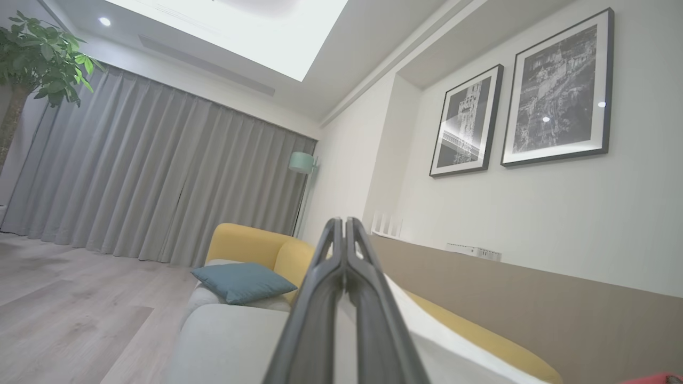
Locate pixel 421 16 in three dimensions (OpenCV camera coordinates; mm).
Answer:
(566, -1341, 1817)

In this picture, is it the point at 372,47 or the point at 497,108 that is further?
the point at 372,47

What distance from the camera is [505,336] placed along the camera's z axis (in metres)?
0.81

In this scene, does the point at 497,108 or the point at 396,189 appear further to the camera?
the point at 396,189

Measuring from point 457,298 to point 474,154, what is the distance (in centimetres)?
80.6

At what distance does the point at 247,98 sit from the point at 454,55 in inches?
105.81

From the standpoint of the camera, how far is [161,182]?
10.033 ft

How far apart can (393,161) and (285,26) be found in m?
1.52

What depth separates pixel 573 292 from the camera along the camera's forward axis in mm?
679

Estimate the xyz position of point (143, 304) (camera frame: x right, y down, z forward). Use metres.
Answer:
(-1.433, 0.725, 1.833)

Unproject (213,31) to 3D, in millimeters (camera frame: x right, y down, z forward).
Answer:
(-1264, -1706, 2510)

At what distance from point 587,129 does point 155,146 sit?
3.79 metres

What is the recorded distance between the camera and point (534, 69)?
1207 mm

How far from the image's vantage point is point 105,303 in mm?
1681

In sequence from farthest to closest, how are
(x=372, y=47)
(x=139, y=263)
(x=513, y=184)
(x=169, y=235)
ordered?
(x=169, y=235)
(x=139, y=263)
(x=372, y=47)
(x=513, y=184)

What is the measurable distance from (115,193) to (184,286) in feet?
4.87

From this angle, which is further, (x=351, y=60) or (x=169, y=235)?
(x=169, y=235)

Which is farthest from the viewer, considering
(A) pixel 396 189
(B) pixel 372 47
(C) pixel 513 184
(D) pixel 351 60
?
(D) pixel 351 60

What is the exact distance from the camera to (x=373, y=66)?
2.44 metres

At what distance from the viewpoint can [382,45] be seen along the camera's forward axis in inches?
85.35

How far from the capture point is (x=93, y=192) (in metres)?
2.77

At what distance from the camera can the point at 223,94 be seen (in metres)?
3.33

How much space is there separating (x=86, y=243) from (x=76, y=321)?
6.143 ft
